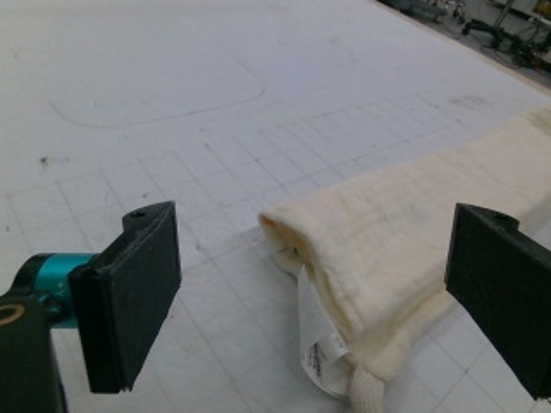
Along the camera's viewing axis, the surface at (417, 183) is 8.0 inches out.
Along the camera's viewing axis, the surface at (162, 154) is 8.0 inches out.
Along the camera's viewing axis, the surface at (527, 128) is 11.5 inches out.
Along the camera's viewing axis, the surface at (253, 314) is 5.8 inches out.
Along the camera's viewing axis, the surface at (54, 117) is 8.1 inches out.
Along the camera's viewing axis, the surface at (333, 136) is 10.0 inches out.
